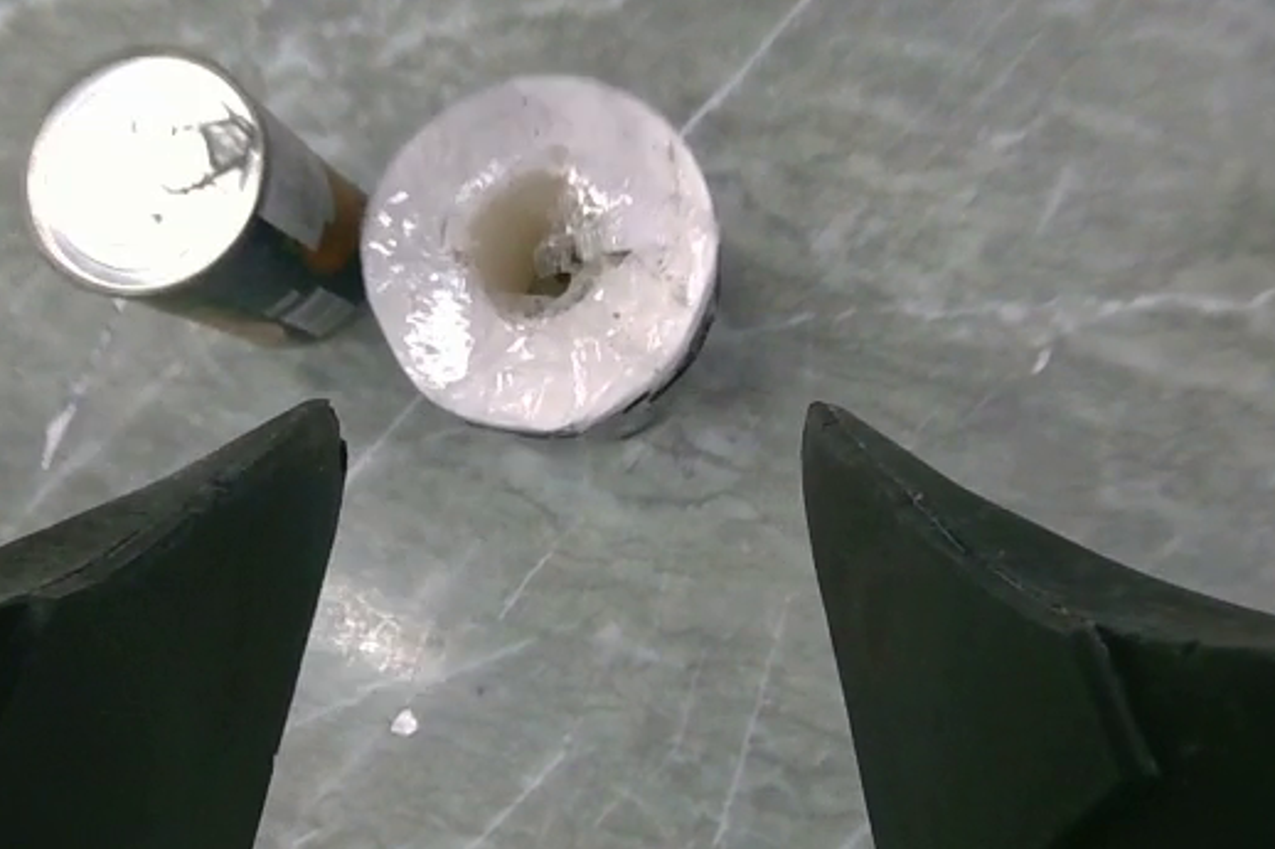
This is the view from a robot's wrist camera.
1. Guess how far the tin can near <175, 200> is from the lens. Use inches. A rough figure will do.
11
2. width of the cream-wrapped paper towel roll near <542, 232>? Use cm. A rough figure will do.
10
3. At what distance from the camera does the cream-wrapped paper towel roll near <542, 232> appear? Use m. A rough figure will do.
0.26
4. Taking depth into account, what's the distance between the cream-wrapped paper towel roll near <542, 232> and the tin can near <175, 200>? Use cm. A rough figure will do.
11
